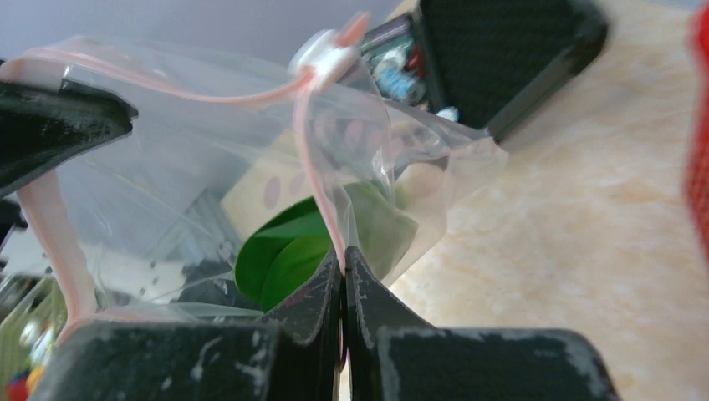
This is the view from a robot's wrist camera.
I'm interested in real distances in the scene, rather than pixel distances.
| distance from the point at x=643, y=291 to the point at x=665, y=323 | 3.4 cm |
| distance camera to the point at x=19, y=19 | 49.1 cm |
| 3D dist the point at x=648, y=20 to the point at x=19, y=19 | 86.2 cm |
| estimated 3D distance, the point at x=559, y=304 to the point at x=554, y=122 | 24.7 cm |
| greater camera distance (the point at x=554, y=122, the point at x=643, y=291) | the point at x=554, y=122 |
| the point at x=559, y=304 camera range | 41.3 cm |
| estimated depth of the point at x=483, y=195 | 50.7 cm |
